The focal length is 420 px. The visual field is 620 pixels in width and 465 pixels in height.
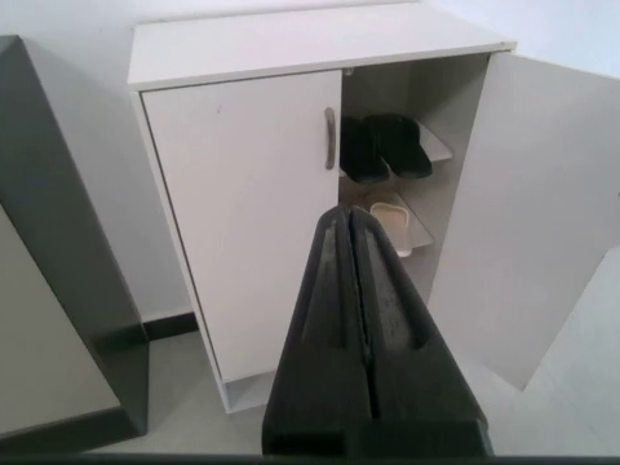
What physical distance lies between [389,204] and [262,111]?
395 millimetres

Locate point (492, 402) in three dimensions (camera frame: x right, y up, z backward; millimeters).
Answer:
(405, -376, -917)

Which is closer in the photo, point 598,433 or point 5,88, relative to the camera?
point 5,88

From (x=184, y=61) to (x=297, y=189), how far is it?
0.711 feet

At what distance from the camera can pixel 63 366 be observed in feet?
2.26

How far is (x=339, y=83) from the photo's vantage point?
524 mm

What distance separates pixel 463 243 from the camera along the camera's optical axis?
73.8 cm

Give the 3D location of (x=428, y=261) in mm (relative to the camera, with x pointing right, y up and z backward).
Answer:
(240, -59, -846)

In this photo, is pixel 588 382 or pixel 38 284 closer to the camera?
pixel 38 284

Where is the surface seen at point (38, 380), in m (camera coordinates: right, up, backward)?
(-0.448, -0.244, -0.693)

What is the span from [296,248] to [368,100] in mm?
335

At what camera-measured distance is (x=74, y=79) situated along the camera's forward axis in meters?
0.68

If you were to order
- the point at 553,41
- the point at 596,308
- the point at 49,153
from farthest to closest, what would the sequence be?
the point at 596,308, the point at 553,41, the point at 49,153

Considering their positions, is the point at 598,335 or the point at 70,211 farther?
the point at 598,335

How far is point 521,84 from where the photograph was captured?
0.55 m

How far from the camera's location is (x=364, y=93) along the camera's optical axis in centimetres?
79.1

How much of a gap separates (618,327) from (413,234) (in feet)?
2.21

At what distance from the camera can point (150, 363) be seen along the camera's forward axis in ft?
3.27

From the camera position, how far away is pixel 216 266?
2.114 ft

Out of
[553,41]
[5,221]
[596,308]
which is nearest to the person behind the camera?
[5,221]

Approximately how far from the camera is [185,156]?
0.53 metres

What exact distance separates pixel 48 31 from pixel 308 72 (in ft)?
1.38

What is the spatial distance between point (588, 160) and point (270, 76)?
0.41m
